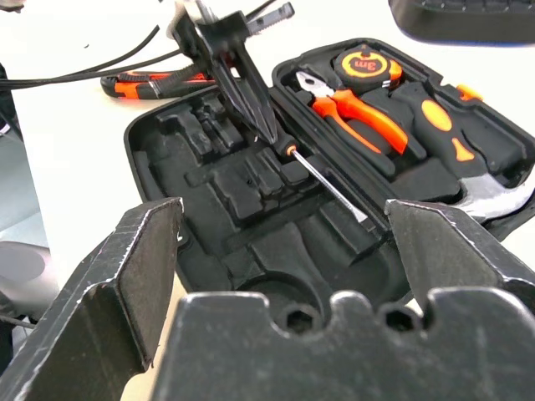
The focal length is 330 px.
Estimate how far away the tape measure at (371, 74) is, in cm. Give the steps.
Real span ≈ 6.4 cm
Opposite edges: (338, 56), (392, 86)
Span in the image = √((392 − 338)² + (86 − 56)²) = 62 px
Distance = focal length × real span / span in the image = 330 × 6.4 / 62 = 34.1 cm
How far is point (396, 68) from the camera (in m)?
0.323
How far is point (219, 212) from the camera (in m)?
0.255
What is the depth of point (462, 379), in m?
0.039
